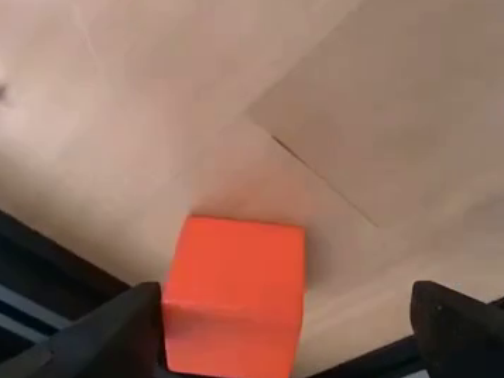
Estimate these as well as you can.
[request] Shift needed to aim at the orange-red cube block, excluding any forward motion, in cm?
[reply] left: 1.2 / up: 0.4
